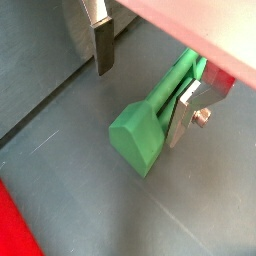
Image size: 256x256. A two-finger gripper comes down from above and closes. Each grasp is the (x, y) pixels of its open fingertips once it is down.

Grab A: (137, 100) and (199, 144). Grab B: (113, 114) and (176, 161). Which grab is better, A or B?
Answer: B

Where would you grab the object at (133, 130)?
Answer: [[105, 118], [169, 180]]

